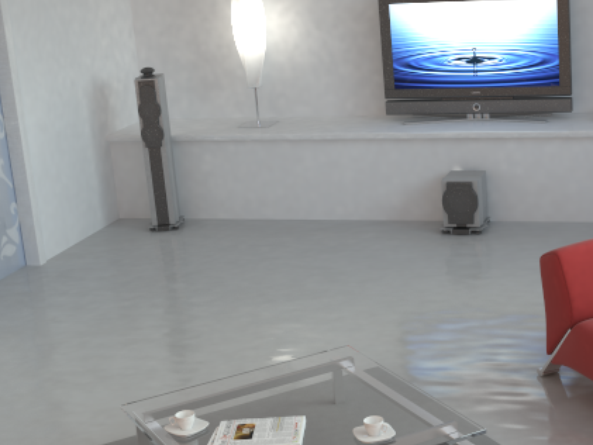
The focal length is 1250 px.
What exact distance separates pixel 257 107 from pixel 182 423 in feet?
15.3

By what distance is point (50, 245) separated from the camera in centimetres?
877

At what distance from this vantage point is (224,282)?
7889mm

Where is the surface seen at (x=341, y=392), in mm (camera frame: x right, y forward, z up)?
(192, 5288, -719)

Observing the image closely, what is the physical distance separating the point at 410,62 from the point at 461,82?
0.39 metres

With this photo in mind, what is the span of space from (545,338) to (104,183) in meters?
4.17

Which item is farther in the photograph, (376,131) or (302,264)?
(376,131)

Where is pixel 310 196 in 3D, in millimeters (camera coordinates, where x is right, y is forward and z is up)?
(106, 9106, 189)

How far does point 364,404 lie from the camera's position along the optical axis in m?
5.14

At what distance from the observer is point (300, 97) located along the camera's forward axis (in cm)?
957

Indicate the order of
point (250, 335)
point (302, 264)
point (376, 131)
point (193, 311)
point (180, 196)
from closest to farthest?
point (250, 335)
point (193, 311)
point (302, 264)
point (376, 131)
point (180, 196)

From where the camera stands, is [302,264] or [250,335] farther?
[302,264]

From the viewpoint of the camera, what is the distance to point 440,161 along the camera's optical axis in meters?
8.70

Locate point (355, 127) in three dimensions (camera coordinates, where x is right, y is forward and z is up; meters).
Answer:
(0.43, 9.01, 0.69)

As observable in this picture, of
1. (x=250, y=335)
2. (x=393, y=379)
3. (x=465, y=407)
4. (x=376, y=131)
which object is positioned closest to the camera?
(x=393, y=379)

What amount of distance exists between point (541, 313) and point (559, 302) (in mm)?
1200

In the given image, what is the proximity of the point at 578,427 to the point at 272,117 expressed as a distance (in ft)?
15.8

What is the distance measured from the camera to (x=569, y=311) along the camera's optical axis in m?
5.59

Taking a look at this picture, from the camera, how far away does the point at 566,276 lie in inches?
220

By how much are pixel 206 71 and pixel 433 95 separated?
1.88 meters

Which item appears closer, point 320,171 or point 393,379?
point 393,379

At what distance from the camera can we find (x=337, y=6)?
30.4 feet

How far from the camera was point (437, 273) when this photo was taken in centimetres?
766
